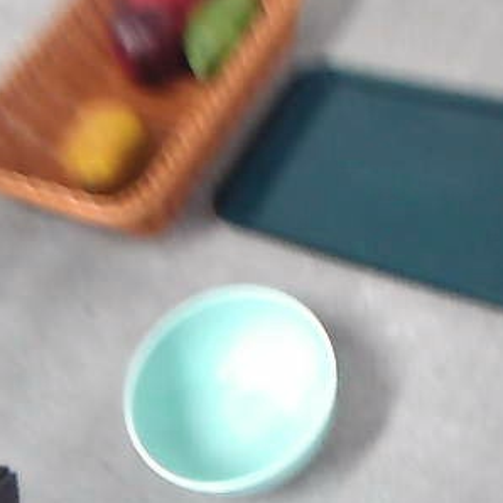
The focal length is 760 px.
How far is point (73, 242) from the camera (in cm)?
57.6
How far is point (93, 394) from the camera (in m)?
0.50
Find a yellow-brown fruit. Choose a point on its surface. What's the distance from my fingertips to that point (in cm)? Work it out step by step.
Where the fingertips would meet: at (303, 489), depth ≈ 12.3 cm
Yellow-brown fruit: at (102, 144), depth ≈ 54.6 cm
Ahead = object depth - fingertip depth = 54.6 - 12.3 = 42.3 cm
Right of the fingertips ≈ -14.1 cm
Down from the fingertips ≈ -14.6 cm
Straight-line distance = sqrt(ahead^2 + right^2 + down^2) = sqrt(42.3^2 + (-14.1)^2 + (-14.6)^2) = 46.9 cm
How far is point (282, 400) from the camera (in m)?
0.47
